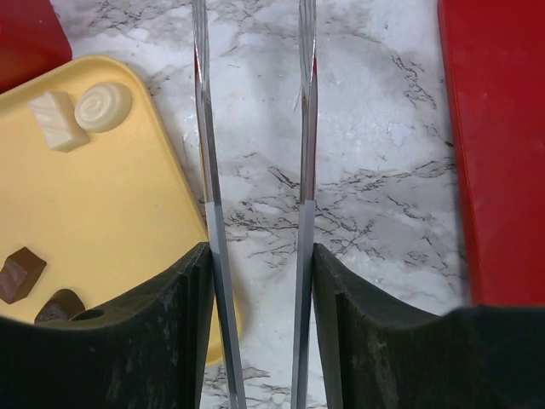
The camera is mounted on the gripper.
The remaining forward travel before the fingers are even with the yellow tray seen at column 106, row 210 is 2.7 in.
The side-to-side move that centers the gripper on the yellow tray is 4.4 in left.
